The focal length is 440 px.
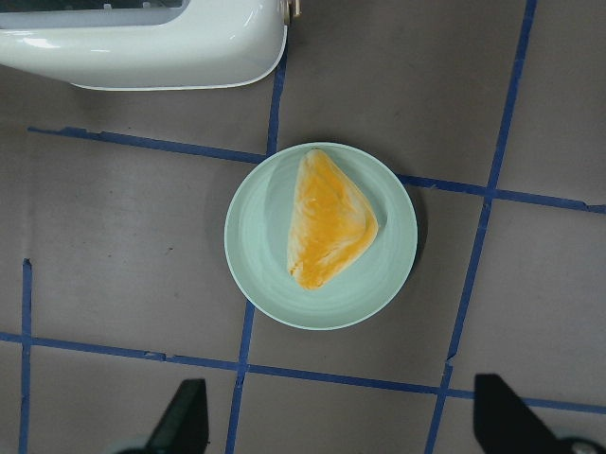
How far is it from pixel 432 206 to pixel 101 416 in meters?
0.451

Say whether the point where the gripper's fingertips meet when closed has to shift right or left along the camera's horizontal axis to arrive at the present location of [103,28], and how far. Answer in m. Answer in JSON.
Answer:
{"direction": "left", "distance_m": 0.144}

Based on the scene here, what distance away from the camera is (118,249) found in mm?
474

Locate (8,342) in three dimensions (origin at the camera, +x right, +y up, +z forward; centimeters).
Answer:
(-33.9, -13.5, 49.2)

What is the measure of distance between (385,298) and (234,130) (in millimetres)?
239

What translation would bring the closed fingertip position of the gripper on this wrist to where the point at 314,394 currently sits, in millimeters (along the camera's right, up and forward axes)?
(-4, -140, 354)

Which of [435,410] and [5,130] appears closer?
[5,130]

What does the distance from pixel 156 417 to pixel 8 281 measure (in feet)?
0.745

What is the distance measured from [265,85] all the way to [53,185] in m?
0.246

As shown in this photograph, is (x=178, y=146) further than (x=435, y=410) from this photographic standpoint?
No

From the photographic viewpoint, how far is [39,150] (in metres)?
0.451

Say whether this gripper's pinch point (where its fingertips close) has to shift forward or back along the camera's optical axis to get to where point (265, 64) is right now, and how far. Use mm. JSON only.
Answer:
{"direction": "forward", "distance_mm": 220}

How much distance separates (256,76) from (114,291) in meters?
0.281

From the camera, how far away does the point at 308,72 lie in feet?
1.449

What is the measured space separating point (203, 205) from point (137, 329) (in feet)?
0.532

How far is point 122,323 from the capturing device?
49.0 centimetres

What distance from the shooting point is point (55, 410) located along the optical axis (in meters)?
0.510

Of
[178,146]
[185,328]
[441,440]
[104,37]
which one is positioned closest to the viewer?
[104,37]

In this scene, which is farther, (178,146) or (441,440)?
(441,440)

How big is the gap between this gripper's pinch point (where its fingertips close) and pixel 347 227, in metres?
0.270

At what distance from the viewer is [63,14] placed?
0.285 m

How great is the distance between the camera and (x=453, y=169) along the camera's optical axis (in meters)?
0.464

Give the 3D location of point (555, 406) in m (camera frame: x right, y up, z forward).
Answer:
(0.296, -0.219, 0.523)

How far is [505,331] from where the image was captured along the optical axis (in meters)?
0.502

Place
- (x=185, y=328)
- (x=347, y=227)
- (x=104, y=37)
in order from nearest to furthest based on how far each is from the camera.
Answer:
(x=104, y=37) → (x=347, y=227) → (x=185, y=328)

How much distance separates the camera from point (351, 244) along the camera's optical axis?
17.12 inches

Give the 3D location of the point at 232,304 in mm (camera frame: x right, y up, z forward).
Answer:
(-85, -89, 489)
